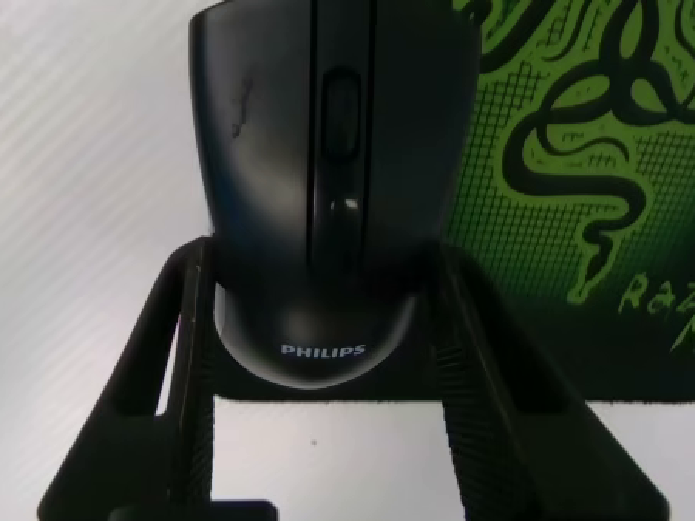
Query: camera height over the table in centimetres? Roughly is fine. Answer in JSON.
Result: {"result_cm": 18}
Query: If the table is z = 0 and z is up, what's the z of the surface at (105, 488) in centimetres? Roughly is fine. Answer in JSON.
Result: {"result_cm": 12}
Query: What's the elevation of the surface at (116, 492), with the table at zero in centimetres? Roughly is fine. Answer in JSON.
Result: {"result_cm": 12}
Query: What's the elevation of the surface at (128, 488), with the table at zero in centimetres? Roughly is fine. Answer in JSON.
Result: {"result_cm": 12}
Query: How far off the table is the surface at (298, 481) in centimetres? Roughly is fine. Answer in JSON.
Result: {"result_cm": 0}
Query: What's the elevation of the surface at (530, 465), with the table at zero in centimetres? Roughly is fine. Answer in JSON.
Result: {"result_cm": 13}
